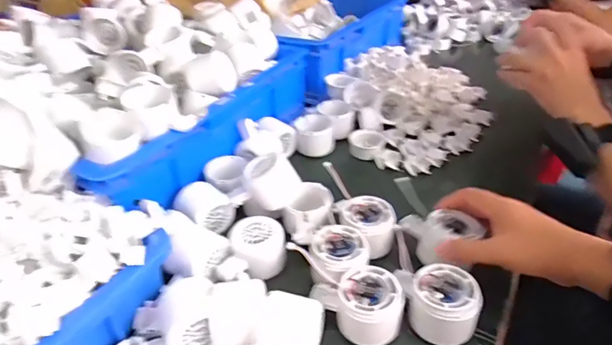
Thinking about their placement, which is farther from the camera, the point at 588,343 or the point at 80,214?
the point at 588,343

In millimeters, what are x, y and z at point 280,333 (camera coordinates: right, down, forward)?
(-22, 140, 362)

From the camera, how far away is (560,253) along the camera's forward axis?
0.357m

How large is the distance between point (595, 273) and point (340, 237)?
0.734 ft

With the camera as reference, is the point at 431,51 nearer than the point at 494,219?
No

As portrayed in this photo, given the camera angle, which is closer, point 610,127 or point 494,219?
point 494,219

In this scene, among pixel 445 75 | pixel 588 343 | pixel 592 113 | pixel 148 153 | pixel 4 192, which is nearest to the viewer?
pixel 4 192

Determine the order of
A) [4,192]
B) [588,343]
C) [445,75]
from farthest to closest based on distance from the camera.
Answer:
1. [445,75]
2. [588,343]
3. [4,192]

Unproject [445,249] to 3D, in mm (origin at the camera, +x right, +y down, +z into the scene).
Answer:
(140, 78, 418)

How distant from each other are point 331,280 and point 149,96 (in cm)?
29.9

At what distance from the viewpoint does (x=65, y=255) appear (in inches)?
13.51

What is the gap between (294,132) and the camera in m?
0.637

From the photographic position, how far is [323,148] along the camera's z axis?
2.135 feet

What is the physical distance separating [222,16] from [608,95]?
0.673 meters

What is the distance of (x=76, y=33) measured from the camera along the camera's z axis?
27.67 inches

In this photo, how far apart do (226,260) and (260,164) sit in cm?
11.7

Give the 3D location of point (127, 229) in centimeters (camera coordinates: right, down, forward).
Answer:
(-16.9, 5.4, 39.3)

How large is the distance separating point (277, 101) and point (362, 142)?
15.5cm

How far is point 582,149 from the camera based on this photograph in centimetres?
47.3

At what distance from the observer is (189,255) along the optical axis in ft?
1.405

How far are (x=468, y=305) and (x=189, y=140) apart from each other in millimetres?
352

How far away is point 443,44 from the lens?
1.004 m

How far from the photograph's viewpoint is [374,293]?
1.236 ft
